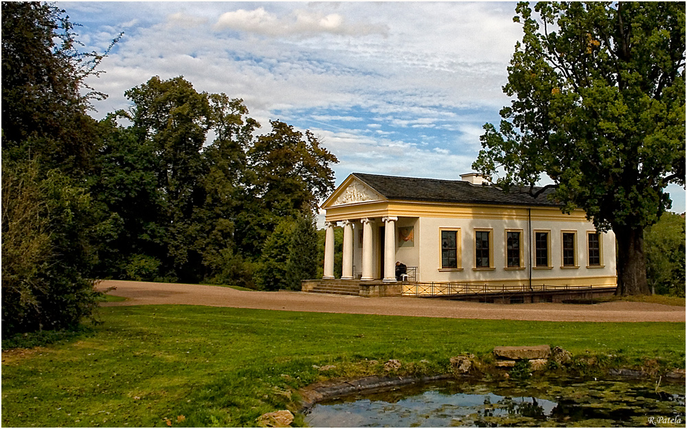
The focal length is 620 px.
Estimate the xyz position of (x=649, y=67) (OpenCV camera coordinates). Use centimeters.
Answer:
(1310, -628, 2667)

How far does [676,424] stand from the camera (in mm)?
8461

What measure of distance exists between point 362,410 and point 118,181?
3975cm

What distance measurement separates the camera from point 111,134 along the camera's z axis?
44.6 meters

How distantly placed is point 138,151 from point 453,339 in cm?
3728

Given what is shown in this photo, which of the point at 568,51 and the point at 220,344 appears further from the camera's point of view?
the point at 568,51

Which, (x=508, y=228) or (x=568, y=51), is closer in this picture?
(x=568, y=51)

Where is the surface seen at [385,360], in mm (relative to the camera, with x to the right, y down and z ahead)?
(787, 2718, 11602)

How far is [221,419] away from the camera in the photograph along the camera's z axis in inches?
301

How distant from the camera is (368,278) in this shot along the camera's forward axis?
110 feet

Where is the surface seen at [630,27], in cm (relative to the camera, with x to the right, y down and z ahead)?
(1290, -839, 2803)

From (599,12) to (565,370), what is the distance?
68.9 feet

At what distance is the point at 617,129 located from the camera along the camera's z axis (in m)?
25.4

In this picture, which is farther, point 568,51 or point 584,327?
point 568,51

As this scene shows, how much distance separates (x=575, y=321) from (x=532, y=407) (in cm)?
1094

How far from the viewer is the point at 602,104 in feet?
84.9

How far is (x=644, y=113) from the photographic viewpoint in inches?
976

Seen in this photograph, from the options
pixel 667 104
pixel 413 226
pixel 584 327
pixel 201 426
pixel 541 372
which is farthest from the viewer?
pixel 413 226

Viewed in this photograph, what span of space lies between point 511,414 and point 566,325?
9719mm

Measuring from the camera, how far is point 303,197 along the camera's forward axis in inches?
1954

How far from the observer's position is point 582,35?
2798cm

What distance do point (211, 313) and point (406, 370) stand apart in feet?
34.4

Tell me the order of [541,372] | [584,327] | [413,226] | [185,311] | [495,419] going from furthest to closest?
1. [413,226]
2. [185,311]
3. [584,327]
4. [541,372]
5. [495,419]
